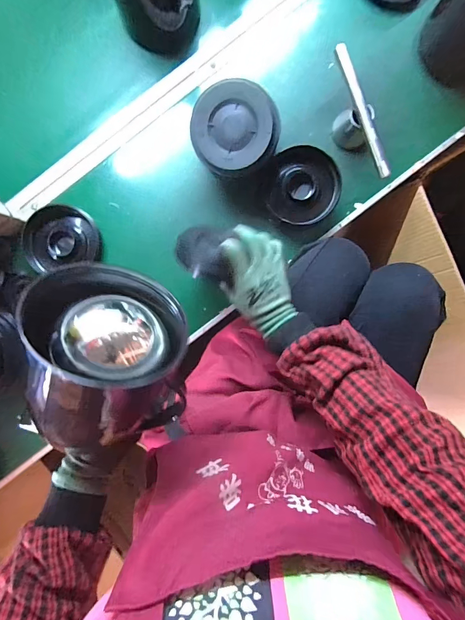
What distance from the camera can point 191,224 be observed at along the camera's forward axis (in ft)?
1.92

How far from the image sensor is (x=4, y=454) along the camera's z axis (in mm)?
600

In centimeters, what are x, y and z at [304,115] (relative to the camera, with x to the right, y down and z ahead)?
(12.2, -32.9, 56.6)

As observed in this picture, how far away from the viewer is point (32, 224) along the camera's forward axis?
543mm

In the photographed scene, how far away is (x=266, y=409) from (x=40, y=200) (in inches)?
19.70

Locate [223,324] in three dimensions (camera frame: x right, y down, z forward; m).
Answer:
(-0.016, 0.025, 0.575)

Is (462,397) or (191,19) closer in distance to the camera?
(191,19)

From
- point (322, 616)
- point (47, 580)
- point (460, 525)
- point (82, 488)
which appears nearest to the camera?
point (322, 616)

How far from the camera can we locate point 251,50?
22.03 inches

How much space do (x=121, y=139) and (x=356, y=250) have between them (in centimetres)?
42.6

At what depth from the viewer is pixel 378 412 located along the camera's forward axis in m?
0.35

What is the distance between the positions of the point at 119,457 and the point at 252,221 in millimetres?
399

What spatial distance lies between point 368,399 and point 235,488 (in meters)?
0.17

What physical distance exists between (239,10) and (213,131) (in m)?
0.27

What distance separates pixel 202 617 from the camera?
0.633 feet

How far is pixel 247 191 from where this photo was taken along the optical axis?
0.55 metres

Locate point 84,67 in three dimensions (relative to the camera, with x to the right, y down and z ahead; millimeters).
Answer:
(-253, -414, 572)

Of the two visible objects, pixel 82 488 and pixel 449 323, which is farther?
pixel 449 323

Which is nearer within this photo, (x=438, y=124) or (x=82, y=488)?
(x=82, y=488)

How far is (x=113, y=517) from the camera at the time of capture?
0.40 meters

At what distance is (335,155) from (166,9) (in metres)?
0.33

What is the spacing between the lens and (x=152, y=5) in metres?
0.48

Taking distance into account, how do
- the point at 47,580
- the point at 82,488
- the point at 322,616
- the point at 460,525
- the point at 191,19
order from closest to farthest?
the point at 322,616 → the point at 460,525 → the point at 47,580 → the point at 82,488 → the point at 191,19
